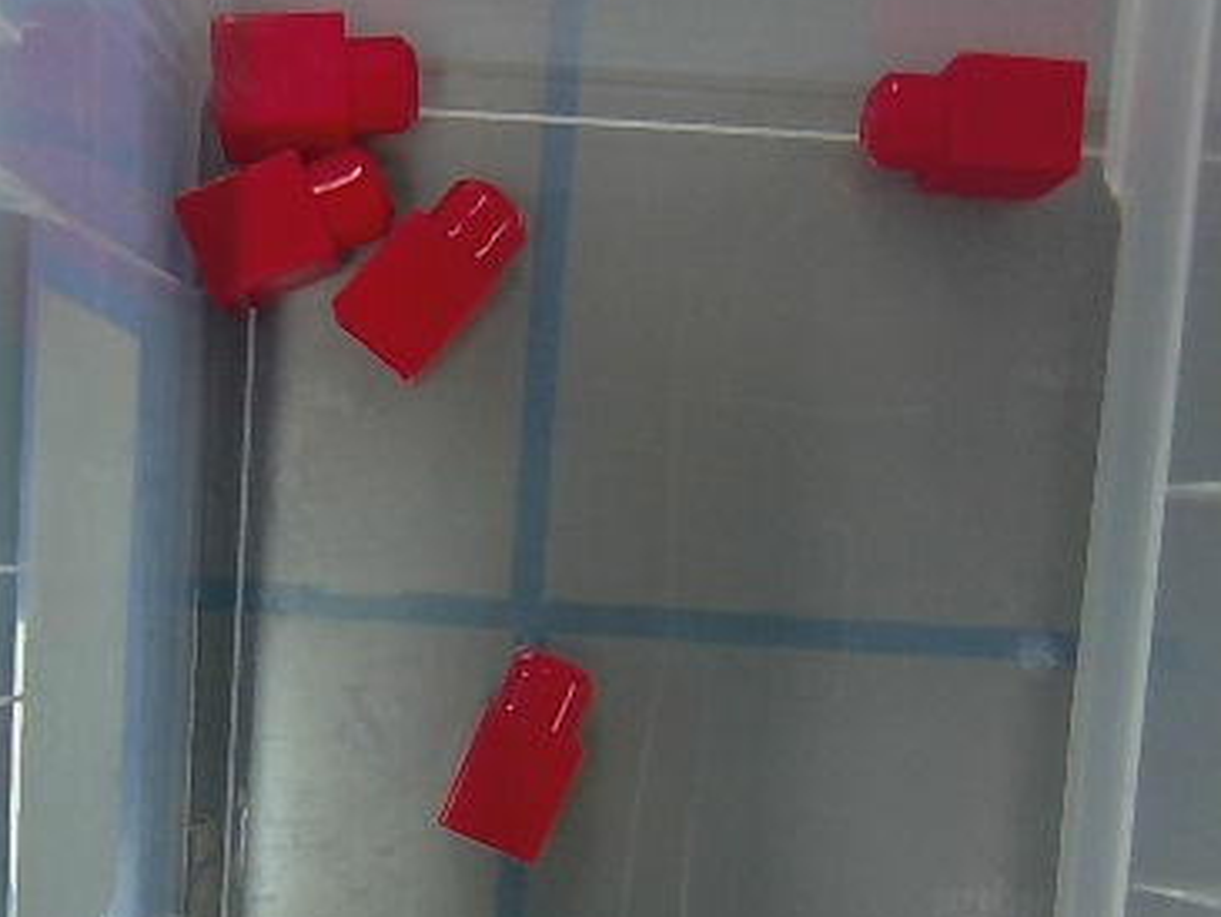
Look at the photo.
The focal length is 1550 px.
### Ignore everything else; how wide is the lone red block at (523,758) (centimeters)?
about 3.2 centimeters

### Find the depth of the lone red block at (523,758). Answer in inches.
about 17.6 inches

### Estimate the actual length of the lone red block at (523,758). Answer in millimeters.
about 60 millimeters

